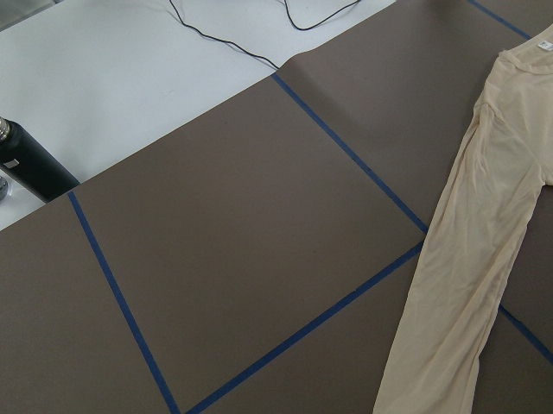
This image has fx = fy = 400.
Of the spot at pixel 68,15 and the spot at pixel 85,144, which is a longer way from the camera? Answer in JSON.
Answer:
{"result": "spot at pixel 68,15"}
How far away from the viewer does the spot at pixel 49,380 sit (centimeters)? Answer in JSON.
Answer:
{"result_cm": 51.8}
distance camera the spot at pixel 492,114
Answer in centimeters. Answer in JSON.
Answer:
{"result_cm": 62.2}
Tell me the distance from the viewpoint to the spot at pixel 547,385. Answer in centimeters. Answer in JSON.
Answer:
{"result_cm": 45.4}
